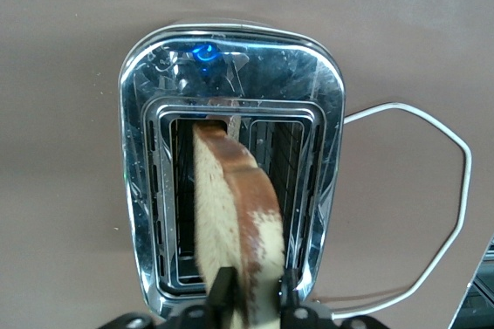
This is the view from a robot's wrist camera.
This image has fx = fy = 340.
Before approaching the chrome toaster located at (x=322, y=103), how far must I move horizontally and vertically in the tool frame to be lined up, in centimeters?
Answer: Right: 4.0 cm, up: 9.4 cm
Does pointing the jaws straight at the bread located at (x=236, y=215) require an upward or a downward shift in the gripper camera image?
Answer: Up
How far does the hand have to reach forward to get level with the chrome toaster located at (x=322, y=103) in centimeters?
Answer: 8.0 cm
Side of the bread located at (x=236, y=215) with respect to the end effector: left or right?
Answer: Left
